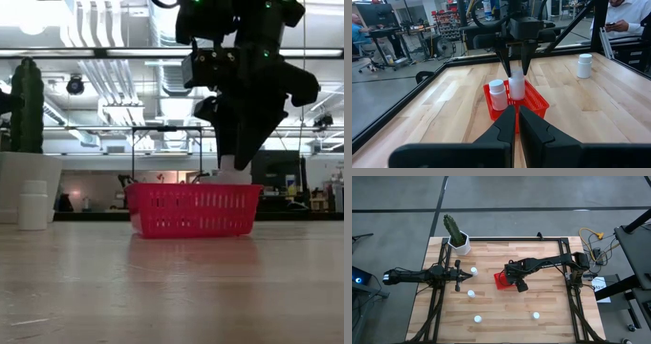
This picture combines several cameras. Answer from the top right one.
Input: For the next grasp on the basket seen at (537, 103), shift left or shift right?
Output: right
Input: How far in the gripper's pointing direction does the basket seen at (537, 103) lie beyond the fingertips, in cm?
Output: about 20.3 cm
